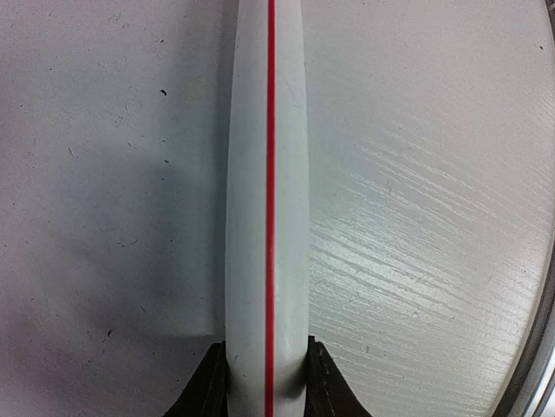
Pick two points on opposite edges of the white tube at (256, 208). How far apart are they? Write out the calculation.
True size: about 2.3 cm
Edge pixels: (227, 208), (308, 209)
Size in the image = sqrt((308 - 227)^2 + (209 - 208)^2) = 81 px
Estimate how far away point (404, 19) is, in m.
0.12
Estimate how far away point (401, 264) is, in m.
0.10
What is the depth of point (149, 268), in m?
0.10
